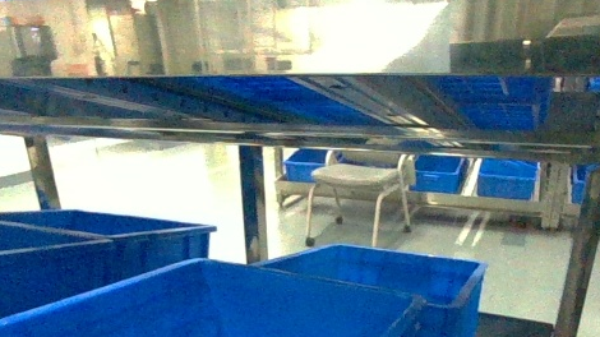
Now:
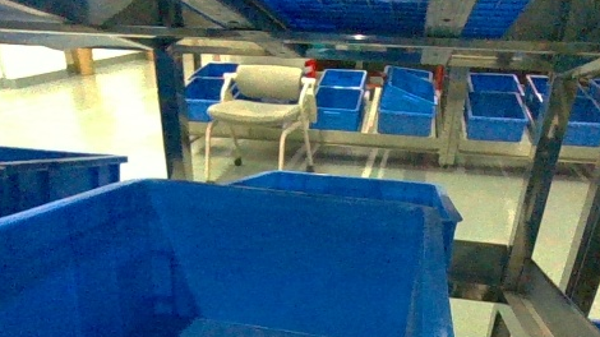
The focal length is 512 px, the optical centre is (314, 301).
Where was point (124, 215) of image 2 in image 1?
[180, 288]
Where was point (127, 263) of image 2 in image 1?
[180, 325]
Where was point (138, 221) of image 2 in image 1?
[193, 293]
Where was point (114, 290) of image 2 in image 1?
out of view
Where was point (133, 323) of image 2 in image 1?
out of view
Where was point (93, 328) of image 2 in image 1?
out of view
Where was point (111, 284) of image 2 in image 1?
out of view
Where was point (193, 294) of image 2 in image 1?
out of view
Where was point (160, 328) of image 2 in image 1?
out of view
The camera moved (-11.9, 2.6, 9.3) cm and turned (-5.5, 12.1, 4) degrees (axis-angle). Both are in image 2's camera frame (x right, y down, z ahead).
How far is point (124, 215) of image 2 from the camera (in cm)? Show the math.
Same point in image 1: (180, 288)
Lens distortion: small
Corrected for the turn = (180, 288) rotated by (5.5, -12.1, -4) degrees = (52, 250)
Shift in x = 52 − 124 = -72 px
Pixels from centre = 52 − 314 = -262 px
Depth = (focal length × move right − pixels from centre × move ahead) ÷ shift = (512 × (-11.9) − (-262) × 9.3) ÷ (-72) = (-6092.8 − (-2436.6)) ÷ (-72) = -3656.2 ÷ (-72) = 50.8 cm
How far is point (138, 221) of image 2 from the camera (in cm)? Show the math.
Same point in image 1: (193, 293)
Lens distortion: small
Corrected for the turn = (193, 293) rotated by (5.5, -12.1, -4) degrees = (68, 254)
Shift in x = 68 − 138 = -70 px
Pixels from centre = 68 − 314 = -246 px
Depth = (focal length × move right − pixels from centre × move ahead) ÷ shift = (512 × (-11.9) − (-246) × 9.3) ÷ (-70) = (-6092.8 − (-2287.8)) ÷ (-70) = -3805 ÷ (-70) = 54.4 cm
